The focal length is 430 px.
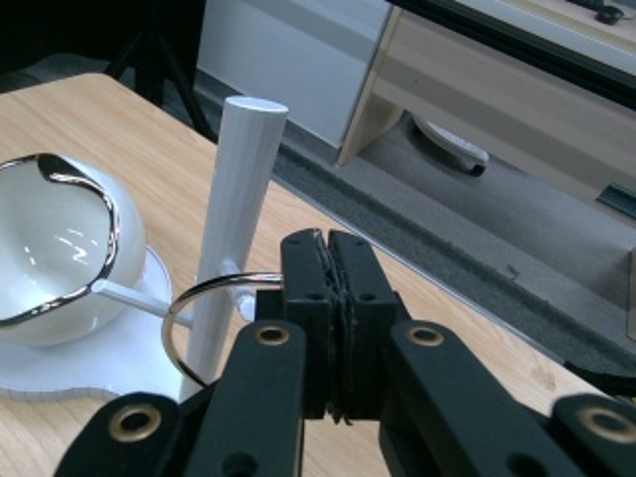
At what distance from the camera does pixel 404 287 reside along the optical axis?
1.547ft

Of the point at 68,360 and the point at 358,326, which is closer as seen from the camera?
the point at 358,326

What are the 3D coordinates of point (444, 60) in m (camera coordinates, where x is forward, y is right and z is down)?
(1.346, 0.381, -0.542)

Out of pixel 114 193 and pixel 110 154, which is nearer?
pixel 114 193

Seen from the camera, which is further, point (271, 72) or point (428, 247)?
point (271, 72)

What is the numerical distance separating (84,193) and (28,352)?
12.1cm

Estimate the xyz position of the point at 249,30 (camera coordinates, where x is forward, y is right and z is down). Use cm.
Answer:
(159.5, -25.8, -77.8)

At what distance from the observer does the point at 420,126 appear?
1983 millimetres

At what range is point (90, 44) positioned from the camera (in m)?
1.53

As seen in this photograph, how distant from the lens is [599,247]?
1819mm

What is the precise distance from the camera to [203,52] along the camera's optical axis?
1.75m

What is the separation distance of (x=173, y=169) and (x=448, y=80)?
3.657ft

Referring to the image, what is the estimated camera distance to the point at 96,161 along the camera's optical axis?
47.5cm

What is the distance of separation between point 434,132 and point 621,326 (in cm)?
100.2

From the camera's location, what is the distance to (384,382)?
7.9 cm

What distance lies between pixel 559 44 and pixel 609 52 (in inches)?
4.22

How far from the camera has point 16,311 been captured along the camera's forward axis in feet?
0.98

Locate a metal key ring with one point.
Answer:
[205, 320]
